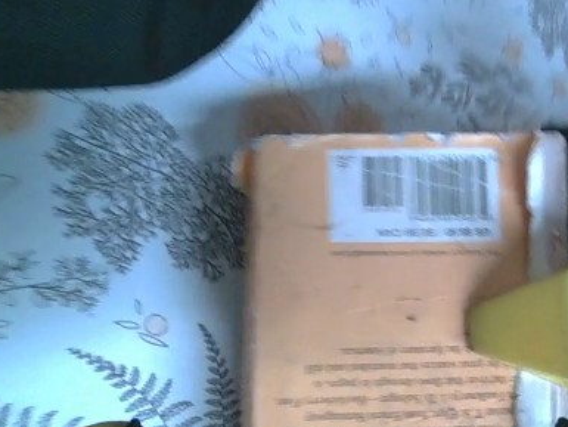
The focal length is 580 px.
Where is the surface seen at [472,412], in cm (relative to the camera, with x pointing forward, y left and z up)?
(17.4, -6.0, -6.3)

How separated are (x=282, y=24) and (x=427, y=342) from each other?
15.0 cm

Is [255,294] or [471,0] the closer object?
[255,294]

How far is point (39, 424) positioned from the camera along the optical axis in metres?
0.176

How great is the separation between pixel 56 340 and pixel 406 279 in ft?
0.365

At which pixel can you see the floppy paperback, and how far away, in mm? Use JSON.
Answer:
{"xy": [378, 370], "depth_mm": 177}

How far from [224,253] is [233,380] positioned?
47 millimetres

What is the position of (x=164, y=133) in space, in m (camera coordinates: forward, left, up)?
(0.215, 0.043, 0.029)

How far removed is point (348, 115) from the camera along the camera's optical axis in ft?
0.860

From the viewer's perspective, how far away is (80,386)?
7.23 inches

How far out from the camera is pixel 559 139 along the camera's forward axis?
0.186 metres

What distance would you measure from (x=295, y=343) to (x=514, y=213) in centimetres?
8.4

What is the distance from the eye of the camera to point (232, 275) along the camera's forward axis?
0.712 ft

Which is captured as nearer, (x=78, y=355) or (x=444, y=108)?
(x=78, y=355)

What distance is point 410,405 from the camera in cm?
17.5

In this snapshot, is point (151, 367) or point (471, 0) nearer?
point (151, 367)

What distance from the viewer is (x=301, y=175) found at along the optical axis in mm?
190

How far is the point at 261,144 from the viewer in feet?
0.631
